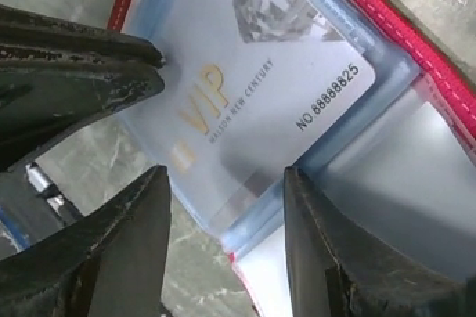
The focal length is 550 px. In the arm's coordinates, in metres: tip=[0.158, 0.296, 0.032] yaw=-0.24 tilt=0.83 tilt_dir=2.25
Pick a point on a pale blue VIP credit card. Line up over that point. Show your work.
Pale blue VIP credit card: pixel (277, 74)
Spot straight below the gripper: (246, 169)
Gap right in the image ≈ 0.011 m
Gap up in the image ≈ 0.031 m
Image right, in the arm's axes = (cos(yaw), sin(yaw)) = (cos(-0.24), sin(-0.24)) = (0.971, -0.238)
Image up, in the arm's axes = (-sin(yaw), cos(yaw)) = (0.238, 0.971)
Move = gap right × image right + gap up × image up = 0.011 × (0.971, -0.238) + 0.031 × (0.238, 0.971) = (0.018, 0.027) m
Goal = tip + move = (0.158, 0.296) + (0.018, 0.027) = (0.176, 0.323) m
Length of the move = √(0.018² + 0.027²) = 0.032 m
Lined up already (within 0.02 m)? 0.032 ≥ 0.02, so no
